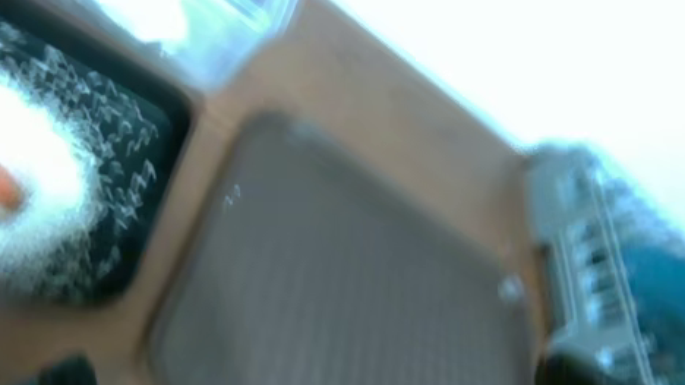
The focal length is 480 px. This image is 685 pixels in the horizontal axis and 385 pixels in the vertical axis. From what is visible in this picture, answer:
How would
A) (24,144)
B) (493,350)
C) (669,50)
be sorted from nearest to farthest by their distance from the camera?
(24,144), (493,350), (669,50)

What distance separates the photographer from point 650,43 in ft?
2.328

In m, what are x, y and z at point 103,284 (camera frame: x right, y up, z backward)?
(-0.151, -0.058, -0.287)

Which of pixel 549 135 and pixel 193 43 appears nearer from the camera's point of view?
pixel 193 43

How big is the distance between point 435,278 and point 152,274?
1.008ft

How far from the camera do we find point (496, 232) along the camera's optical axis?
2.165 feet

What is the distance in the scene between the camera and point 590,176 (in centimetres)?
70.9

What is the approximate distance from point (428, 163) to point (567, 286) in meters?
0.243

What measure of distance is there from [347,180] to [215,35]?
198 mm

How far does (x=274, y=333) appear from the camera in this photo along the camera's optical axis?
1.163 feet

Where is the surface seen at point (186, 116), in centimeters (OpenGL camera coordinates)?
(-13.2, 6.4, -39.7)

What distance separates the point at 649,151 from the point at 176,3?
2.736 feet

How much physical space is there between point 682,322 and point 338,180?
49.0 centimetres

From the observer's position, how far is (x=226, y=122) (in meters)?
0.428

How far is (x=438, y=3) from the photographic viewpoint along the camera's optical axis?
683 mm

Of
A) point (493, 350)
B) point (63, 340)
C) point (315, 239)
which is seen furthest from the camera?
point (493, 350)

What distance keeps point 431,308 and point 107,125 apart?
1.136ft

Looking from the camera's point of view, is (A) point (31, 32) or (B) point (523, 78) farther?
(B) point (523, 78)

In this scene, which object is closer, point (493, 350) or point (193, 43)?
point (193, 43)

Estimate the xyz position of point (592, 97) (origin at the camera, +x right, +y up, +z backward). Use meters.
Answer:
(0.396, 0.151, -0.784)

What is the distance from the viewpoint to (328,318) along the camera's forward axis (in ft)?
1.298

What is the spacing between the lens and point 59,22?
14.11 inches

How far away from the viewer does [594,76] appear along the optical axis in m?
0.756
